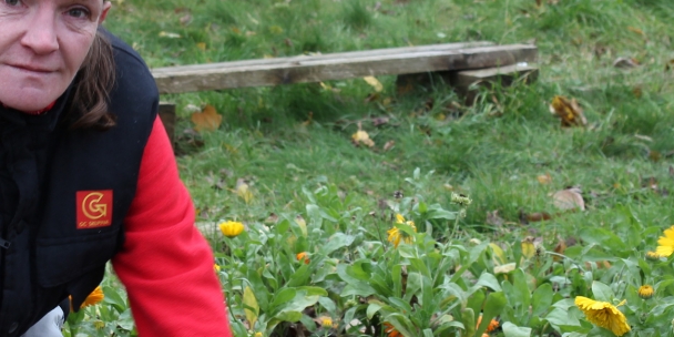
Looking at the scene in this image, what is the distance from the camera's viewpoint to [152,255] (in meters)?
1.90

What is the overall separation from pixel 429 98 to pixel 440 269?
2541mm

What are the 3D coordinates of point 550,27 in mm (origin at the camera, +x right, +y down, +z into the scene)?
(1187, -791, 6178)

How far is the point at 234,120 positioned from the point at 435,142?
91 centimetres

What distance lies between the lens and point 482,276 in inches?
109

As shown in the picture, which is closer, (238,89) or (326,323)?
(326,323)

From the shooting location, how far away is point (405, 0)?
21.6 feet

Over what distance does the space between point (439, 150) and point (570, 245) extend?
3.45 feet

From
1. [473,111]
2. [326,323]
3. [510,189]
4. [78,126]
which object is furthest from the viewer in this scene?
[473,111]

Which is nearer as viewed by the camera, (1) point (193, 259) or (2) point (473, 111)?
(1) point (193, 259)

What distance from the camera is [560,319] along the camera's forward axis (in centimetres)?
251

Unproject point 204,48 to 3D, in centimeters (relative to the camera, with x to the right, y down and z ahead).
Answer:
(-70, -63, 563)

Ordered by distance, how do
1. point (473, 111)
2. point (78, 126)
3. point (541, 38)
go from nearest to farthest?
point (78, 126) < point (473, 111) < point (541, 38)

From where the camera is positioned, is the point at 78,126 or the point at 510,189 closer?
the point at 78,126

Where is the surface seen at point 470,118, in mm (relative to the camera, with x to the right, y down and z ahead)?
(606, -230, 5003)

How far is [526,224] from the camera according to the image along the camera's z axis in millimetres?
3879

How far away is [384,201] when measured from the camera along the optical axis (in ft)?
13.5

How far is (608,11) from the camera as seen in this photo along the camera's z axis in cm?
629

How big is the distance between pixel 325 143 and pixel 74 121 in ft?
9.75

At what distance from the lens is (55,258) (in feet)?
6.11

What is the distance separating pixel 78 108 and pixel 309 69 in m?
3.06

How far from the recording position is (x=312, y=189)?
13.9 feet

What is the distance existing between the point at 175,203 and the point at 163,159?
0.28 feet
